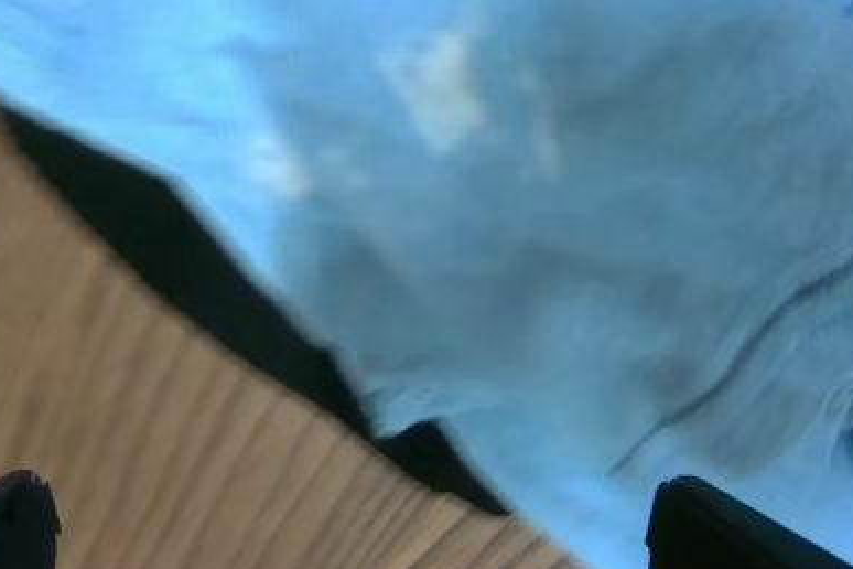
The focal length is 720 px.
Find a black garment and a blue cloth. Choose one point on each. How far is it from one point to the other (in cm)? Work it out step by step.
Black garment: at (124, 201), depth ≈ 18.8 cm
Blue cloth: at (618, 199), depth ≈ 14.1 cm
Gap in the image plane ≈ 11.2 cm
Depth gap = 18.8 − 14.1 = 4.7 cm
Distance = √(gap in the image plane² + depth gap²) = √(11.2² + 4.7²) = 12.1 cm
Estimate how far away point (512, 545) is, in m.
0.19
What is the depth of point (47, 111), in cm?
18.0
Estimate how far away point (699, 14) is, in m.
0.13
